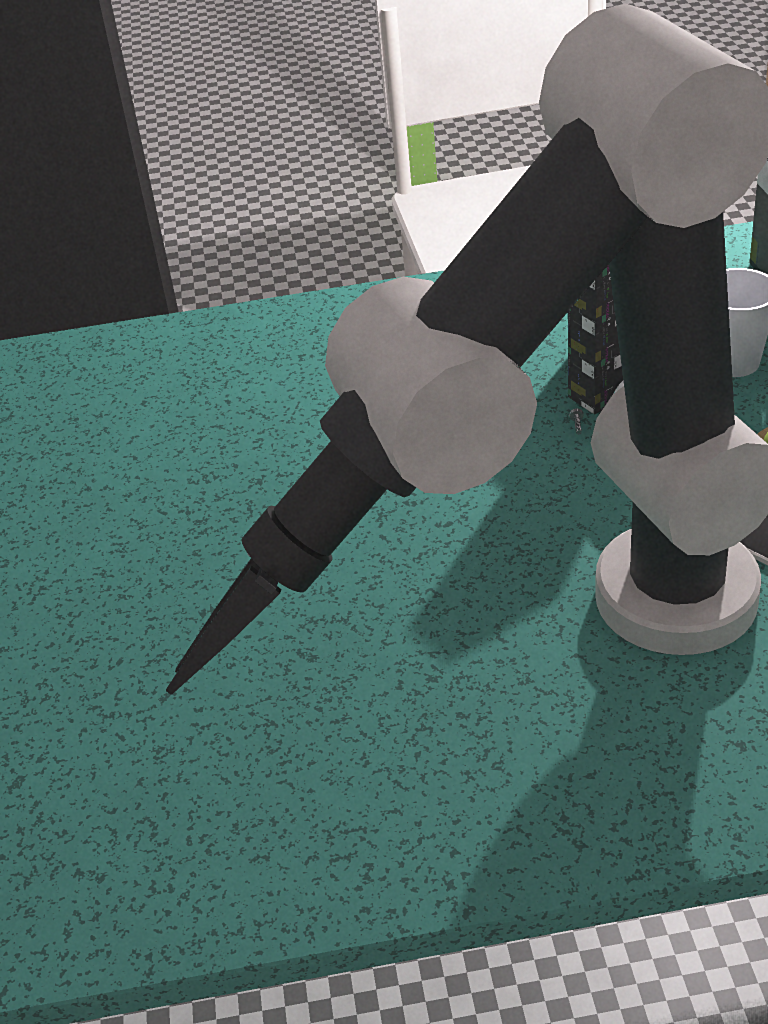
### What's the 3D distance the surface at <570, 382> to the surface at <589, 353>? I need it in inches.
2.3

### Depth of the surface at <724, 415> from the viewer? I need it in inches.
42.4

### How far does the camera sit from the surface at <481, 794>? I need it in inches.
43.8

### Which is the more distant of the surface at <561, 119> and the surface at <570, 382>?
surface at <570, 382>

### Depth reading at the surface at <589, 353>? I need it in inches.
56.1

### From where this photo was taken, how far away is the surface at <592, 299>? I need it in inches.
54.3

